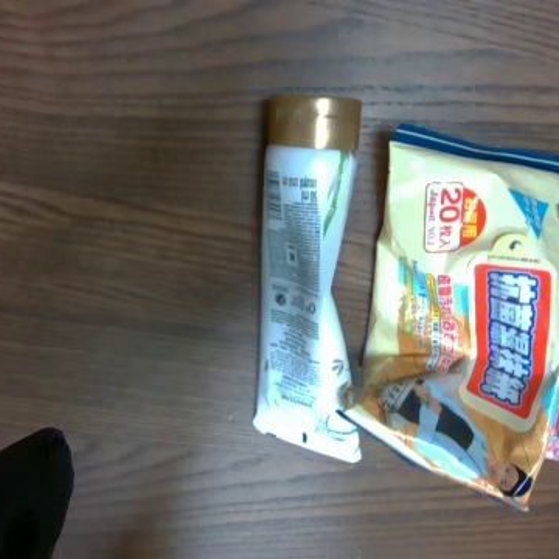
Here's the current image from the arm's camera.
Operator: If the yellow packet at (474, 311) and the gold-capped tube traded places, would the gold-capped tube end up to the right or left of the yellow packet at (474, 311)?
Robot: right
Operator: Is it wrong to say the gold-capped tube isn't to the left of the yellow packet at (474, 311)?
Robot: yes
